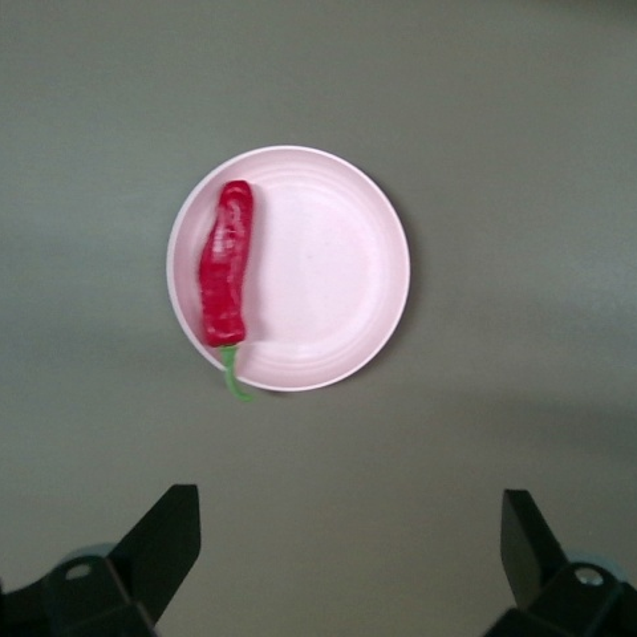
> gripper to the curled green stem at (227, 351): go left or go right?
That's left.
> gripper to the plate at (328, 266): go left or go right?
That's left.
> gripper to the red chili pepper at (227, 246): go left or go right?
That's left.
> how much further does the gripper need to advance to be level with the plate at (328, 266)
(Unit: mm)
Around 278 mm to go.
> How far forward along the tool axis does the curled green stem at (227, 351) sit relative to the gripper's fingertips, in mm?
Looks like 255 mm.
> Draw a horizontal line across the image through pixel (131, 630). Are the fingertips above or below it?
In the image, the fingertips are above pixel (131, 630).
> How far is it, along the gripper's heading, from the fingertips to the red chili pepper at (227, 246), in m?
I'd say 0.254 m.
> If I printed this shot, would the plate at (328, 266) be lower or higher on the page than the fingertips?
The plate at (328, 266) is higher in the shot.
